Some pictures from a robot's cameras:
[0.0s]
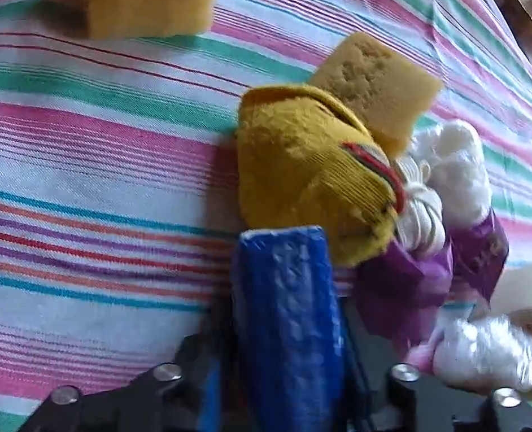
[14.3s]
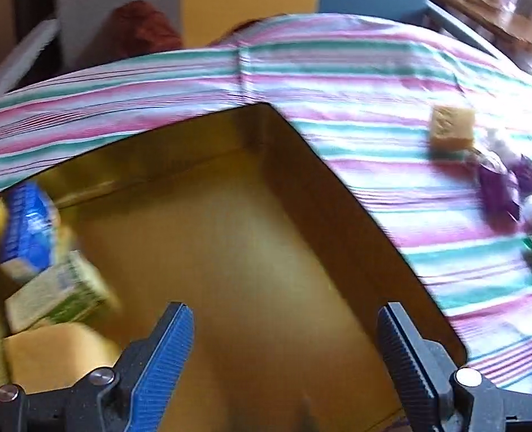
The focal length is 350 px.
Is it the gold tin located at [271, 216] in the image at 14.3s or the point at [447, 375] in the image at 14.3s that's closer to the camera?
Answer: The point at [447, 375] in the image at 14.3s
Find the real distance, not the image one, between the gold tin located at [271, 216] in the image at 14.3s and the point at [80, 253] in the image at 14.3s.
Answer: About 170 mm
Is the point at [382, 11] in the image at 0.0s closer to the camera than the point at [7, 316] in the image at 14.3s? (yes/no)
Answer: No
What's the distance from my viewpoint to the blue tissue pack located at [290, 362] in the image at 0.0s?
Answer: About 86 mm
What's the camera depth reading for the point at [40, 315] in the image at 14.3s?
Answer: About 197 mm
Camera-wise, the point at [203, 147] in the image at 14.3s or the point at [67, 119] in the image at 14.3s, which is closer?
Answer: The point at [203, 147] in the image at 14.3s
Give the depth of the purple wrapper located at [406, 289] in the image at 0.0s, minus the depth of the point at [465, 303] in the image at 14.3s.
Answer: -111 mm
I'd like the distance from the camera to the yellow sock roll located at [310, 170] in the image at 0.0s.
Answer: About 116 mm
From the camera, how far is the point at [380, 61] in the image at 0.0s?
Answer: About 166 mm
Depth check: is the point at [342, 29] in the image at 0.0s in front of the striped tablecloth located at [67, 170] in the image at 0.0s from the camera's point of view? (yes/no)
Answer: No
